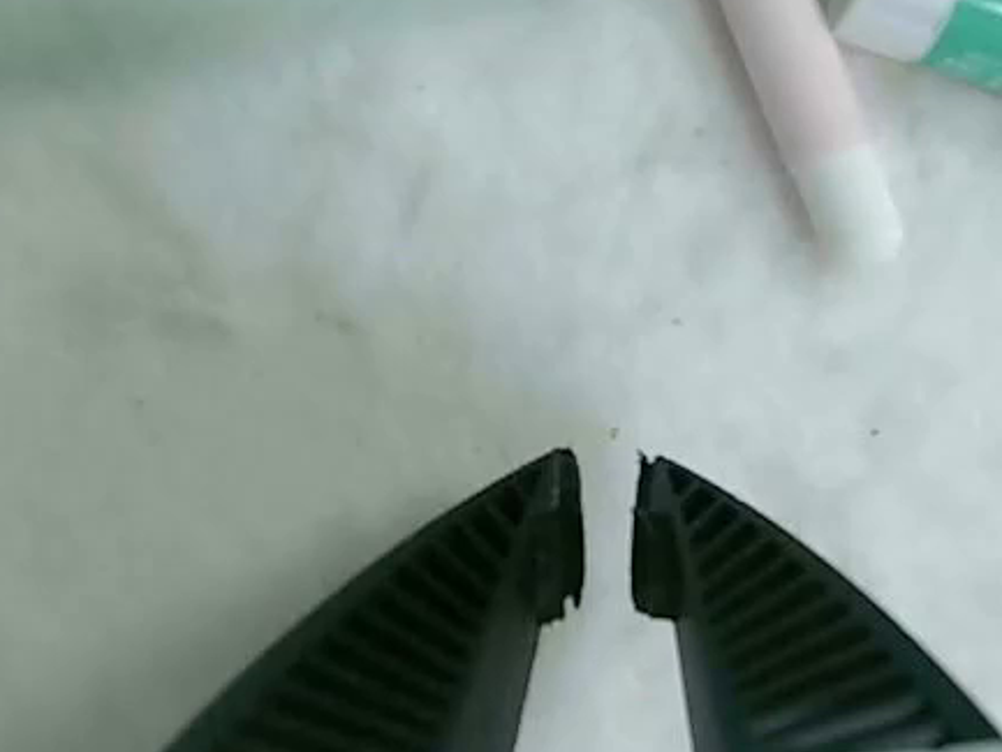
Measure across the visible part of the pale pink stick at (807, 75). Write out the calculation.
True span ≈ 1.4 cm
Endpoints: (755, 97), (843, 61)
Apparent span = √((843 - 755)² + (97 - 61)²) = 95 px
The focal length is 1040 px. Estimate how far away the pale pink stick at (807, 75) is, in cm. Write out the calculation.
Distance = focal length · true span / apparent span = 1040 · 1.4 / 95 = 15.3 cm
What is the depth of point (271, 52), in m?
0.15
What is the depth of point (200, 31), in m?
0.15
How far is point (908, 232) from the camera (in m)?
0.17
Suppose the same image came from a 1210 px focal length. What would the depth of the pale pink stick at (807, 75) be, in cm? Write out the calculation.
Distance = focal length · true span / apparent span = 1210 · 1.4 / 95 = 17.8 cm
